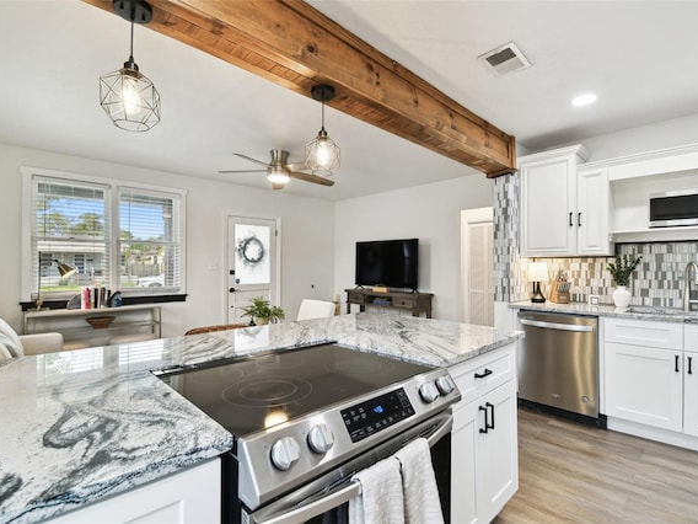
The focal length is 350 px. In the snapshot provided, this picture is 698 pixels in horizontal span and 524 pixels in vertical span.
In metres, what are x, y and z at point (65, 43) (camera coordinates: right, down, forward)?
(-1.58, -1.22, 1.95)

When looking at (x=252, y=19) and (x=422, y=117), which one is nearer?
(x=252, y=19)

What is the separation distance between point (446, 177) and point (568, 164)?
5.94 feet

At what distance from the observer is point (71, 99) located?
257 centimetres

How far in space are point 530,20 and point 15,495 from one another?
245cm

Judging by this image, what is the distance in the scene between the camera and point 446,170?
4.39 meters

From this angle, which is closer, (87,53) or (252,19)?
(252,19)

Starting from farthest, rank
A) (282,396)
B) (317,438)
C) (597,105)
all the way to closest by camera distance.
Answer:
(597,105)
(282,396)
(317,438)

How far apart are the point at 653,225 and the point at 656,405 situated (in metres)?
1.39

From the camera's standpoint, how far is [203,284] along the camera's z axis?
4.89 meters

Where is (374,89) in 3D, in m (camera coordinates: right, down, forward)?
(0.14, -0.99, 1.99)

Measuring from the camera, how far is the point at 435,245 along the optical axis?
16.3ft

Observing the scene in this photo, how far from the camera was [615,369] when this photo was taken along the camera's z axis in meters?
2.68

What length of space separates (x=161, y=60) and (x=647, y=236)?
13.0ft

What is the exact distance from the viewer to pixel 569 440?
2.58 metres

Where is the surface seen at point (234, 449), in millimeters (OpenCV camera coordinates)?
(-260, 424, 787)

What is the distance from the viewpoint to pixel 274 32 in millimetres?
1543

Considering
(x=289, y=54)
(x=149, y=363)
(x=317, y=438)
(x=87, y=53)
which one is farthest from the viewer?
(x=87, y=53)

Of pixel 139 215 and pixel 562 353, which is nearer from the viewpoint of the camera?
pixel 562 353

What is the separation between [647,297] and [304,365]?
10.6ft

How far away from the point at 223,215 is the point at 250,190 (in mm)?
611

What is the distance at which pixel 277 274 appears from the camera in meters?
5.66

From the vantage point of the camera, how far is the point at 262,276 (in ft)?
18.1
